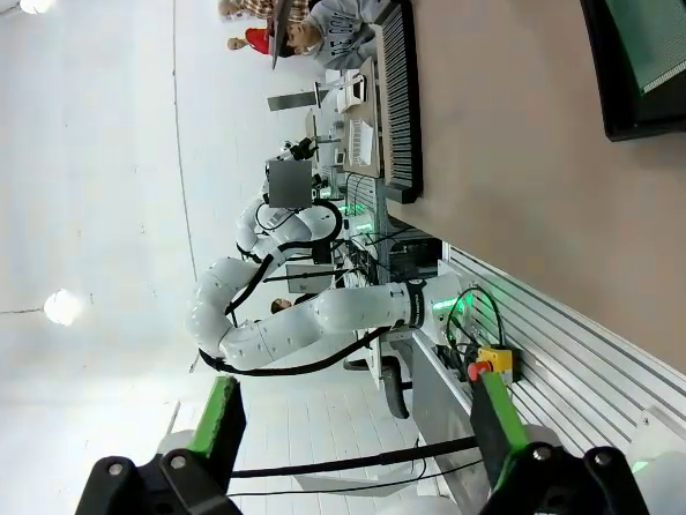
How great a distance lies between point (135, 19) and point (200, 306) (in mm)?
5330

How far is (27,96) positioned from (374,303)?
5.99 metres

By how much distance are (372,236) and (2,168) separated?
5544 mm

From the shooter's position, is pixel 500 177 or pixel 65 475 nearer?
pixel 500 177

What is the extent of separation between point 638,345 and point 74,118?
19.990 feet

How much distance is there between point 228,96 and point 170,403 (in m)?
3.92

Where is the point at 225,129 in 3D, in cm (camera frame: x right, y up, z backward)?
(-156.4, 170.9, -522.3)

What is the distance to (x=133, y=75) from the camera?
4.67m

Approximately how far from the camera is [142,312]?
18.072 ft

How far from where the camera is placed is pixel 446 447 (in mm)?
699

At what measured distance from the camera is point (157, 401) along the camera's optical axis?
428.3 centimetres

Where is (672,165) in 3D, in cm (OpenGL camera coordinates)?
(26.0, 7.4, -24.8)

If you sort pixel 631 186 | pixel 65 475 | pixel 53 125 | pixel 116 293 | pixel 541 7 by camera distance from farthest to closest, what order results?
pixel 116 293 > pixel 53 125 > pixel 65 475 > pixel 541 7 > pixel 631 186

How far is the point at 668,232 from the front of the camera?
262 mm

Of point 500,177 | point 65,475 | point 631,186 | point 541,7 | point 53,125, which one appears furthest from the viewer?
point 53,125

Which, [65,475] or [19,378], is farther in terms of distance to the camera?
[19,378]

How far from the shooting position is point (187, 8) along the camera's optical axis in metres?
4.59

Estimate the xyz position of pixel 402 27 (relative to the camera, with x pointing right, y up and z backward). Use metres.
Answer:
(0.127, 0.494, -0.790)

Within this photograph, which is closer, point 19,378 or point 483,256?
point 483,256

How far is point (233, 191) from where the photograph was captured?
216.35 inches

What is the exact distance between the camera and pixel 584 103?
0.35 meters

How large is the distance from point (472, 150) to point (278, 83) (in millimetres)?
5166

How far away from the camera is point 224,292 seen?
3.596 feet
